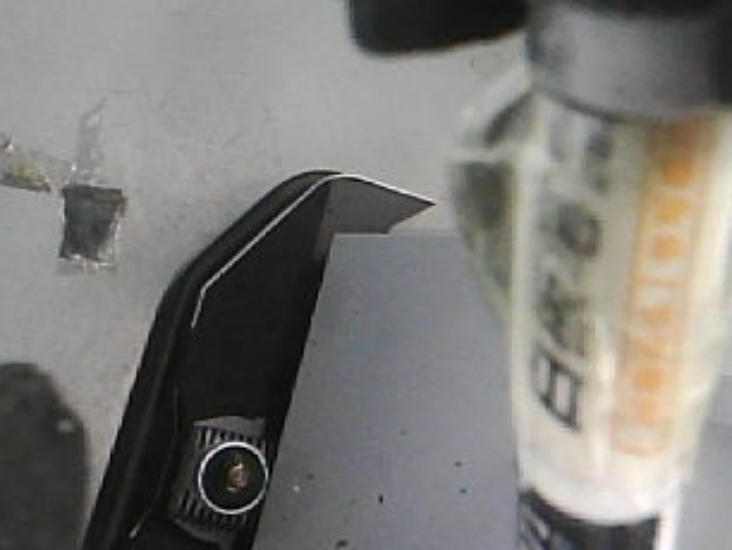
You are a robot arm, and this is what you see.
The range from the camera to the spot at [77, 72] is 103.0 cm.
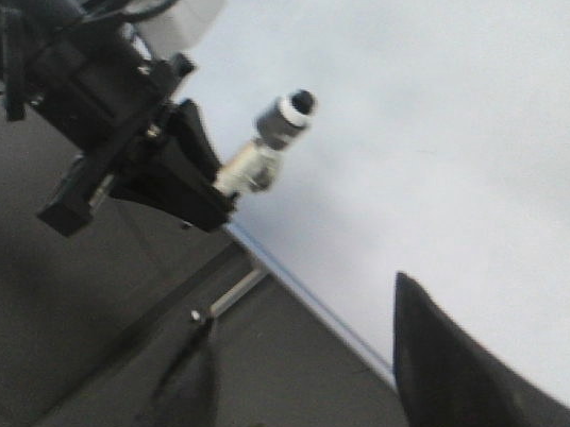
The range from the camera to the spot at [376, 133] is 43.7 cm.
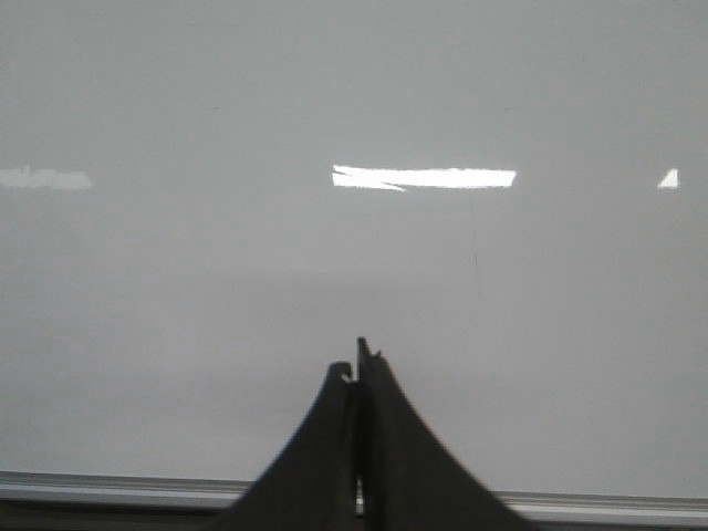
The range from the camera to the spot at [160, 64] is 35.4 cm.
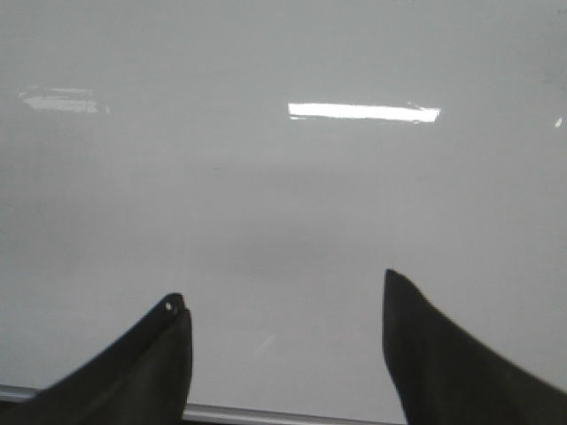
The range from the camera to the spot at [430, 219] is 39.4 cm.
